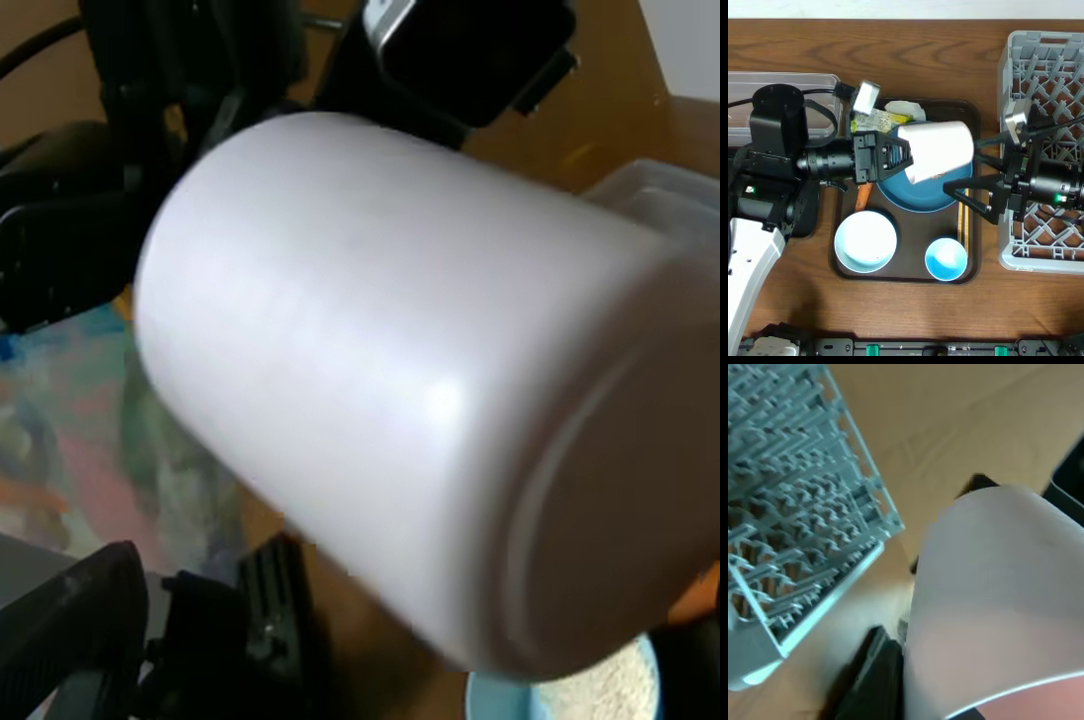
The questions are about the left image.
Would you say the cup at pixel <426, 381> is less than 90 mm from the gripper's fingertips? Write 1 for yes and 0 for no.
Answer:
1
